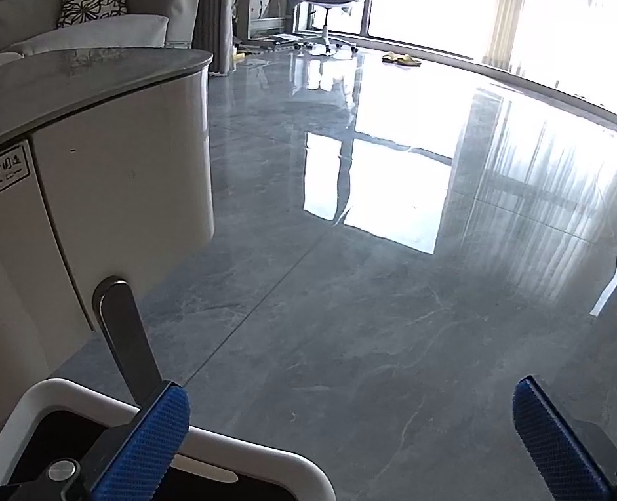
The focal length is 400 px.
Q: Tell me the distance from the viewpoint to pixel 72,103. A rough figure will do. Spell it out.
A: twenty-eight centimetres
Q: Which object lies further away from the lens, pixel 226,29 or pixel 571,21?
A: pixel 571,21
Q: Say the depth of pixel 485,484. A rough figure will do. Spell it out.
A: forty-two centimetres
Q: Range to pixel 149,56? A rough figure will do. Spell it out.
A: forty-three centimetres
Q: Tell me the distance from the camera to pixel 235,43. A rough figure will do. Spell it out.
A: two hundred eighty-one centimetres
Q: Tell me the distance from the viewpoint to pixel 586,2. A rough figure will do. Spell it out.
A: two hundred thirteen centimetres
